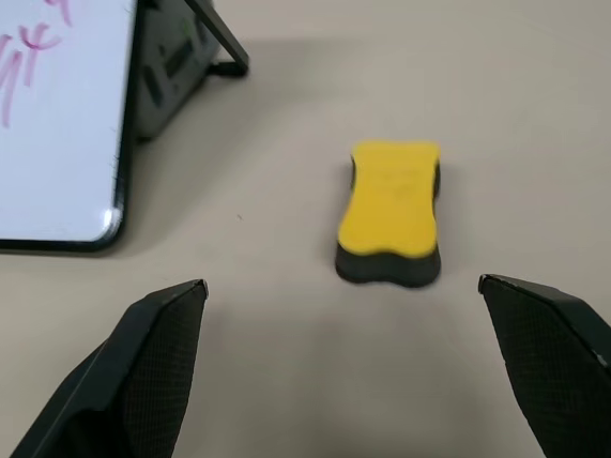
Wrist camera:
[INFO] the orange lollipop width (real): No orange lollipop in view
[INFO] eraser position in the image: 388,213
